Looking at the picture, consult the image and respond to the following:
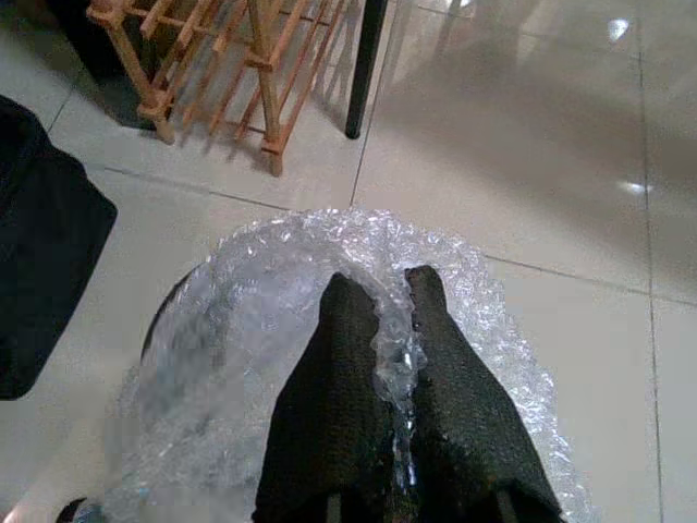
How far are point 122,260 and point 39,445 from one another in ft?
0.913

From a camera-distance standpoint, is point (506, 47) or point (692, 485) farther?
point (506, 47)

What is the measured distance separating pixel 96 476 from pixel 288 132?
0.560 metres

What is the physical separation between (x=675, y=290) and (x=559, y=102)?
41.4 cm

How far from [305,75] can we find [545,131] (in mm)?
478

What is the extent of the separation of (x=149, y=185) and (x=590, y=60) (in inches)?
36.17

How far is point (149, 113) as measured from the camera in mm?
673

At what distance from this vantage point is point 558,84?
2.940 ft

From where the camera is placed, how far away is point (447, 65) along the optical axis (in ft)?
2.937

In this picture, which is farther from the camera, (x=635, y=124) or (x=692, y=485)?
(x=635, y=124)

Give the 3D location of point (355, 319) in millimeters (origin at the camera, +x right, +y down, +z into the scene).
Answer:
(1, 10, 74)

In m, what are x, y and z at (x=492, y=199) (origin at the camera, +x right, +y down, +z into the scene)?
(0.263, -0.105, 0.794)

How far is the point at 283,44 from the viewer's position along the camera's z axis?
1.804 feet

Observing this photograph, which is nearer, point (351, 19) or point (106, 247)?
point (106, 247)

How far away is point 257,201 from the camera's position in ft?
2.466

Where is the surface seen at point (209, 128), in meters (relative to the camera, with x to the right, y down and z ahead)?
(-0.226, -0.213, 0.721)

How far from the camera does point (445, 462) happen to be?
0.057 m

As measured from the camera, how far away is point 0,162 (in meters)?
0.487

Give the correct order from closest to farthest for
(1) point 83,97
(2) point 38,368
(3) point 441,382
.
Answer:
1. (3) point 441,382
2. (2) point 38,368
3. (1) point 83,97

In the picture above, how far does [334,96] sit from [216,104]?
222mm

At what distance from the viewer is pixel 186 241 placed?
0.721 metres

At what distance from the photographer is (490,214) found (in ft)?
2.569

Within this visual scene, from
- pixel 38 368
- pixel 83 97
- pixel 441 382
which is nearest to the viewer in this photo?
pixel 441 382
